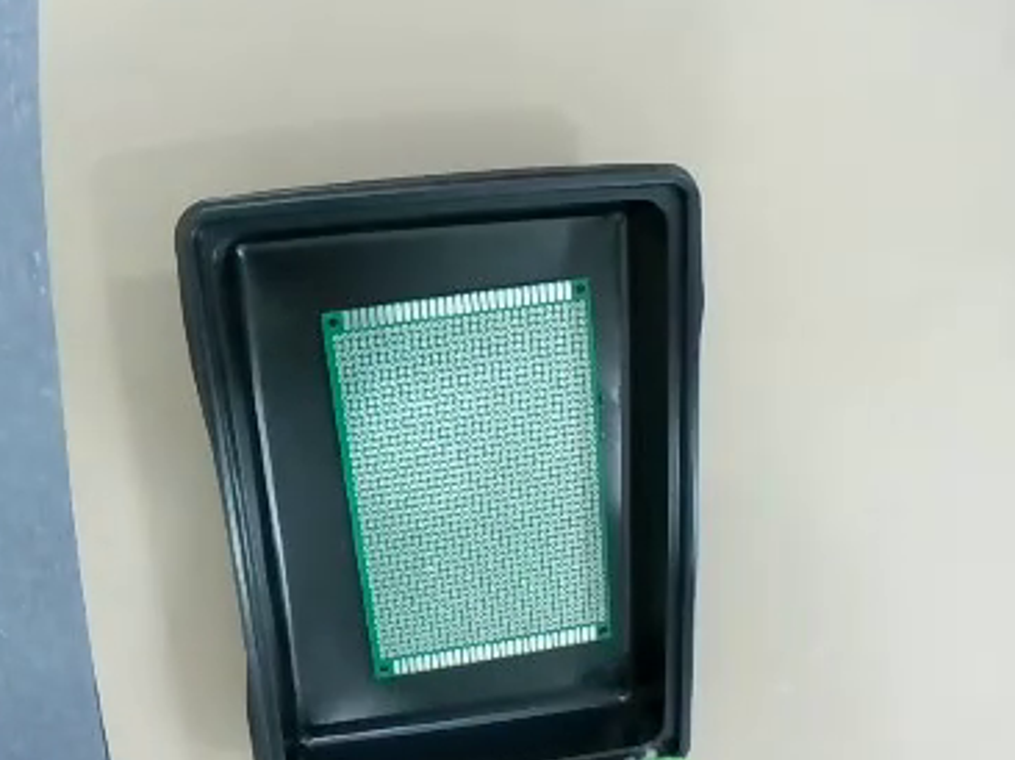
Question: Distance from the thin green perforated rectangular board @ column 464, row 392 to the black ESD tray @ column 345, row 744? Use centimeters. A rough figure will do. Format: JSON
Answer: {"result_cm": 12}

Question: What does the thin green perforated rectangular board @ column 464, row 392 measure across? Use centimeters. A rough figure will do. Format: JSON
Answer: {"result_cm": 8}

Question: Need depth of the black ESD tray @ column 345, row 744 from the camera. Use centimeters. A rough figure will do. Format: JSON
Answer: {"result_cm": 32}

